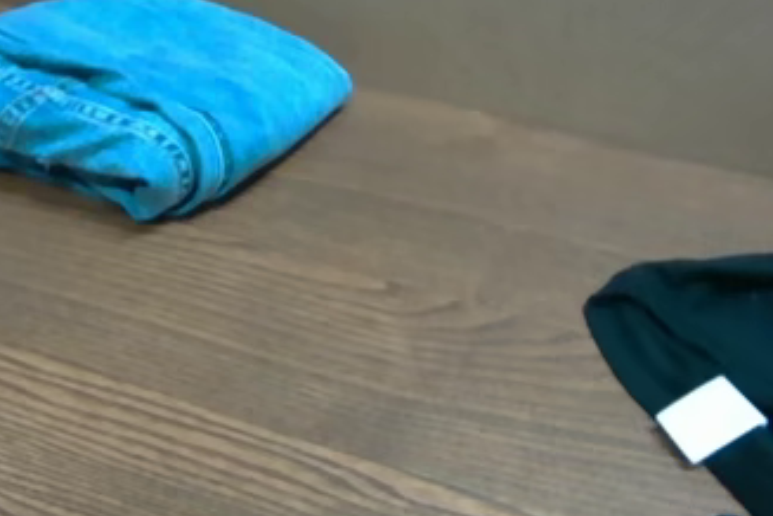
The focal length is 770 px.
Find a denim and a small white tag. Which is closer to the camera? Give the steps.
Denim: pixel (126, 93), depth ~ 42.5 cm
Small white tag: pixel (710, 417), depth ~ 33.6 cm
Compare the depths: 33.6 < 42.5
Closer to the camera: small white tag
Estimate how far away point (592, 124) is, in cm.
59.1
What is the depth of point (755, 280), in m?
0.41
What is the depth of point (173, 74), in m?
0.47
